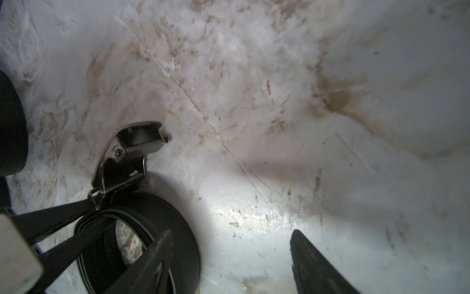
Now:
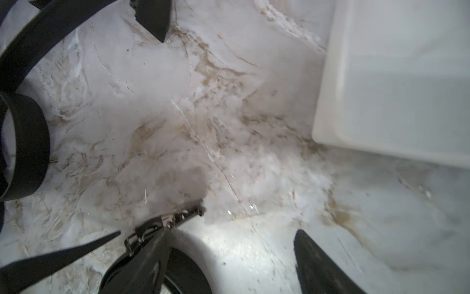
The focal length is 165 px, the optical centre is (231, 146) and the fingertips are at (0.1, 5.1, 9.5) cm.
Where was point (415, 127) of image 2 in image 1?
out of view
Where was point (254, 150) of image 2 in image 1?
[213, 44]
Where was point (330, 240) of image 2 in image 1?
[324, 138]
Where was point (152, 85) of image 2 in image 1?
[92, 5]
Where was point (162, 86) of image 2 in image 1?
[101, 2]
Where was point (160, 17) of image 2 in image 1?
out of view
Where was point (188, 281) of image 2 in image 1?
[163, 224]
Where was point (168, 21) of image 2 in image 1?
out of view
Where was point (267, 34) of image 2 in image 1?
out of view
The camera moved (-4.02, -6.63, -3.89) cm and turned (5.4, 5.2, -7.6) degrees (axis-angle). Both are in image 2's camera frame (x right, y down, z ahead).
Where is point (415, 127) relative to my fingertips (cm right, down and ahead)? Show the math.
Match in image 1: out of view, so can't triangulate
Depth ≈ 12.8 cm
Right of the camera = (x − centre x) × depth ÷ focal length = (415 − 231) × 12.8 ÷ 165 = 14.3 cm
Down from the camera = (y − centre y) × depth ÷ focal length = (127 − 146) × 12.8 ÷ 165 = -1.5 cm
Offset = (right, down, depth) − fingertips = (14.3, -1.5, 12.8) − (0.1, 5.1, 9.5) = (14.2, -6.6, 3.3) cm
Between the fingers? no
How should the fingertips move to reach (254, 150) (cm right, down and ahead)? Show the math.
Match in image 1: (213, 44)
Lens distortion: small
Without the rotation = (213, 44) rotated by (-5.4, -5.2, 7.6) degrees = (211, 61)
Shift in y = 61 − 150 = -89 px
Pixels from centre = 61 − 146 = -85 px
Depth = (focal length × move down − pixels from centre × move ahead) ÷ shift = (165 × (-6.63) − (-85) × (-3.89)) ÷ (-89) = (-1093.95 − 330.65) ÷ (-89) = -1424.6 ÷ (-89) = 16.0 cm
Right of the camera = (x − centre x) × depth ÷ focal length = (254 − 231) × 16.0 ÷ 165 = 2.2 cm
Down from the camera = (y − centre y) × depth ÷ focal length = (150 − 146) × 16.0 ÷ 165 = 0.4 cm
Offset = (right, down, depth) − fingertips = (2.2, 0.4, 16.0) − (0.1, 5.1, 9.5) = (2.1, -4.7, 6.5) cm
Between the fingers? no
